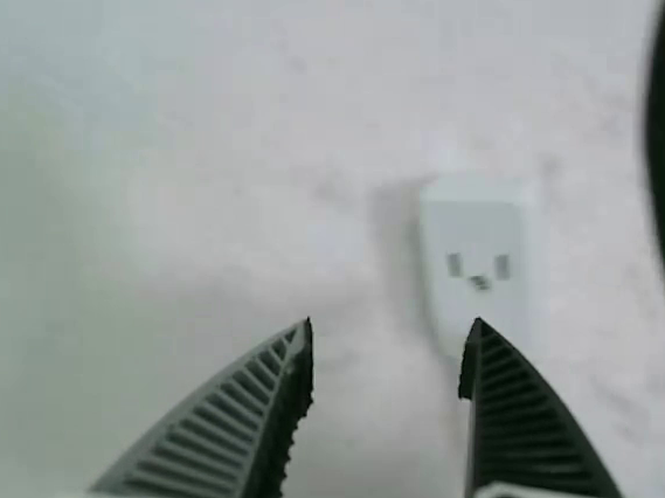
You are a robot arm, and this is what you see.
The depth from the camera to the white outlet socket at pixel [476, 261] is 5.9 inches.
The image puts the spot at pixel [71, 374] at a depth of 7.3 inches.
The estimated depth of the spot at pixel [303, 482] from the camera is 7.4 inches.
